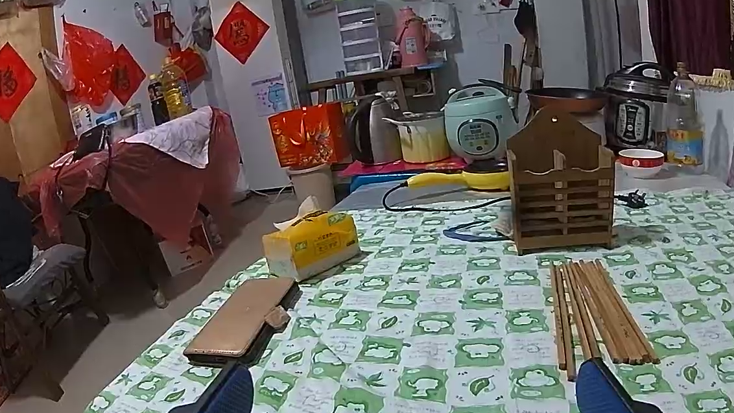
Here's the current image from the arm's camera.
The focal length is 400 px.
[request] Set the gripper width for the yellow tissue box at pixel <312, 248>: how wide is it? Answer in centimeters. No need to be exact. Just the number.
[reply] 8
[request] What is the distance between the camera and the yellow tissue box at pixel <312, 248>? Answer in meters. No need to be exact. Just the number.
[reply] 0.54
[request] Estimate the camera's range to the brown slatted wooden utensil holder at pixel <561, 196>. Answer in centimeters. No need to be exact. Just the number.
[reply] 51
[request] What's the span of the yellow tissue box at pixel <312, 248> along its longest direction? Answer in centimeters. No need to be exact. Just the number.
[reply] 14
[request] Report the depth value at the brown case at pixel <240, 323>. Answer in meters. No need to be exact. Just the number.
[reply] 0.41
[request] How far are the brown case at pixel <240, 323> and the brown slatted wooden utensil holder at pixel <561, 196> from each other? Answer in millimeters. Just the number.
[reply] 435
